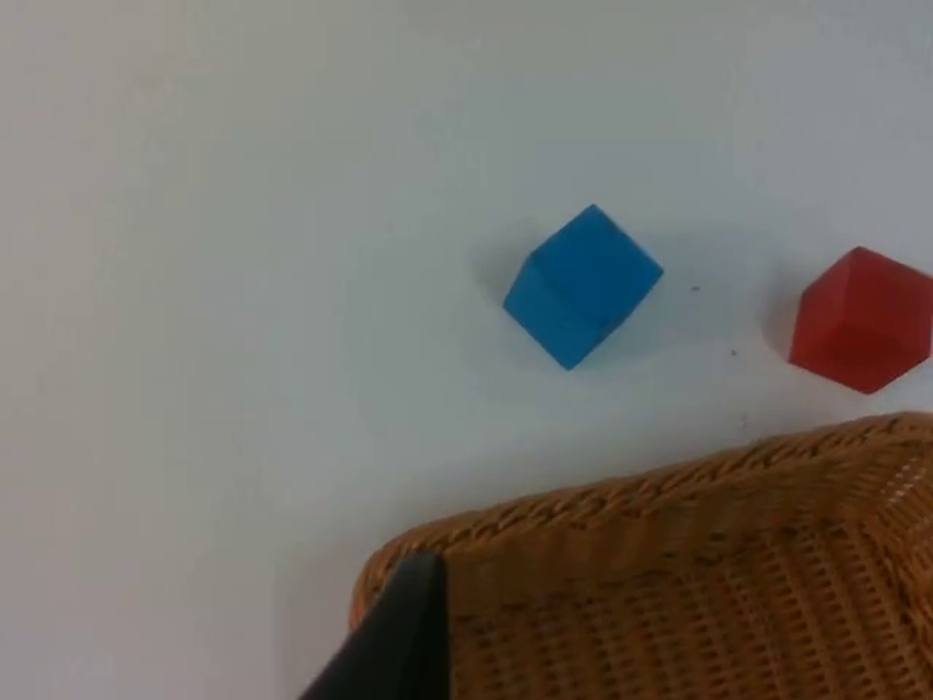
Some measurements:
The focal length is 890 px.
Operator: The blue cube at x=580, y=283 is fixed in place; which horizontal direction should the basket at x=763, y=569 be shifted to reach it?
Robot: left
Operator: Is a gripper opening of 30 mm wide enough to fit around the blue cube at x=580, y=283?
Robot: no
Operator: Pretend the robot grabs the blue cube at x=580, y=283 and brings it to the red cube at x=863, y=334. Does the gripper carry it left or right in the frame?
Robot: right
